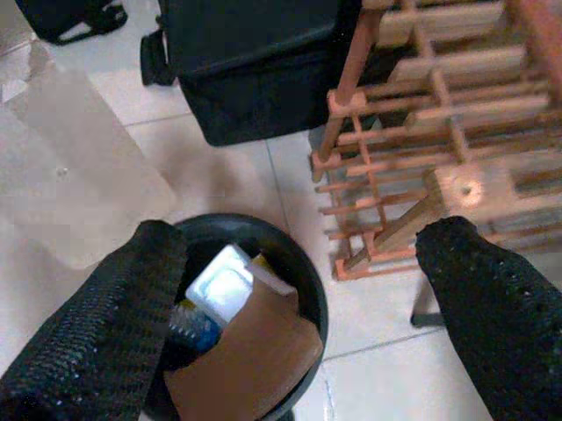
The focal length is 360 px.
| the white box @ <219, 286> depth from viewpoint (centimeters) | 50.7 |
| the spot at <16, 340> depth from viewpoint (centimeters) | 61.4 |
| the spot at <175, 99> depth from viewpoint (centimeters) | 76.5 |
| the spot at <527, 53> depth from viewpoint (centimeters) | 26.1 |
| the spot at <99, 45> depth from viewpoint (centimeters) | 80.9 |
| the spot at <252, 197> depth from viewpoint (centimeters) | 70.1 |
